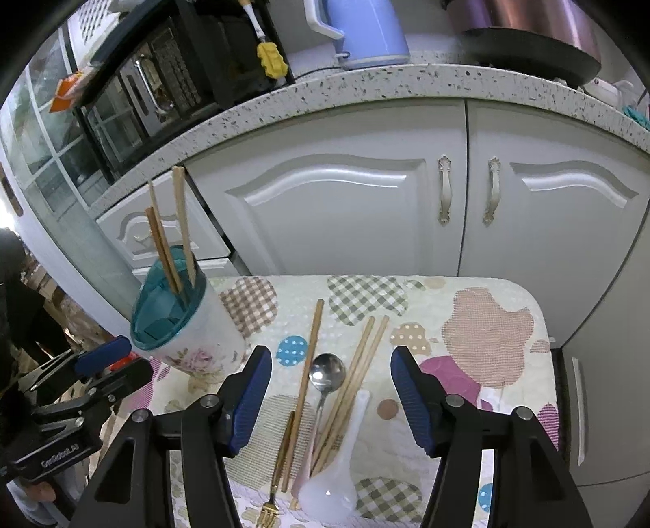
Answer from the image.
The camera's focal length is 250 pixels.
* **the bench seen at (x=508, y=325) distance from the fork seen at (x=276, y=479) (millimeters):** 306
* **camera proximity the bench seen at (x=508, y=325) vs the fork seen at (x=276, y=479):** fork
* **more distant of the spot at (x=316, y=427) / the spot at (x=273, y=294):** spot at (x=273, y=294)
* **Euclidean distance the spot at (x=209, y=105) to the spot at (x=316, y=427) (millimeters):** 533
